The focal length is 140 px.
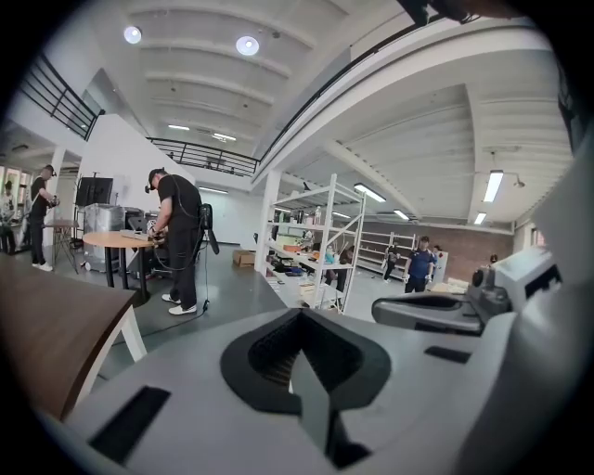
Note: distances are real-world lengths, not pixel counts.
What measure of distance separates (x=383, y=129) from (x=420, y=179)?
68.40 inches

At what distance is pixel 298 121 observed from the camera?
1.737 m

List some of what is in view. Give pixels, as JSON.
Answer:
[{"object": "round bench", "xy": [115, 239]}]

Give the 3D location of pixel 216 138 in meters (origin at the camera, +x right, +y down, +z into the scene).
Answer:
(-4.041, -4.865, 5.093)

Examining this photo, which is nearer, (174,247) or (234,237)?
(174,247)

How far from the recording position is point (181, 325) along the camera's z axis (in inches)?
39.35

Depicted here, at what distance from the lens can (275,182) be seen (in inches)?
113.83

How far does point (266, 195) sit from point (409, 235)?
19.400 feet

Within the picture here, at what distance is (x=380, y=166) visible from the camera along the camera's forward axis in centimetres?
240.8

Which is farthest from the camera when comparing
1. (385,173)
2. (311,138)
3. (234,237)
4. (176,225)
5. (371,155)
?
(234,237)

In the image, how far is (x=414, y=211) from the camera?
13.764 feet

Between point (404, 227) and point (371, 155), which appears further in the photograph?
point (404, 227)

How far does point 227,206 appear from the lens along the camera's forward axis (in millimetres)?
5040

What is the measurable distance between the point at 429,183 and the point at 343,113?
273.1cm

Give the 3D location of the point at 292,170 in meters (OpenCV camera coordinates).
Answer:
(-0.257, -1.785, 3.237)

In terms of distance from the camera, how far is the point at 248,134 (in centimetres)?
515.8

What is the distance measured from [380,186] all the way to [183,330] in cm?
400.0

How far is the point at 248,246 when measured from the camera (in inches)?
221.62
